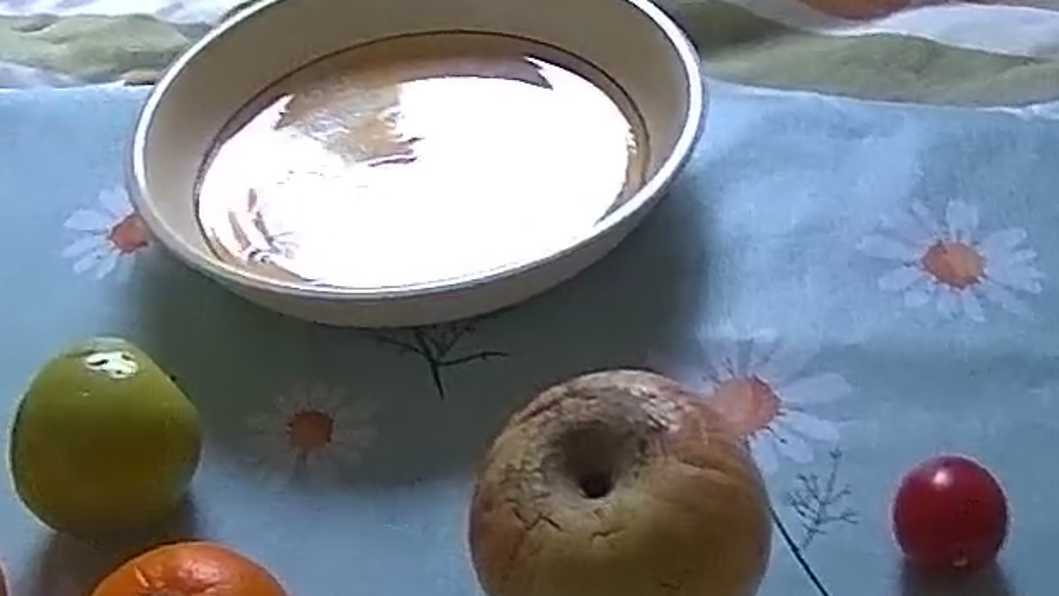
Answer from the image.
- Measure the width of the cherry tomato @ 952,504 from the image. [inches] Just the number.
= 1.2
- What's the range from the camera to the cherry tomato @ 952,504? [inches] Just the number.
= 12.8
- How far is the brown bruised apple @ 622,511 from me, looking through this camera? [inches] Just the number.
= 11.1
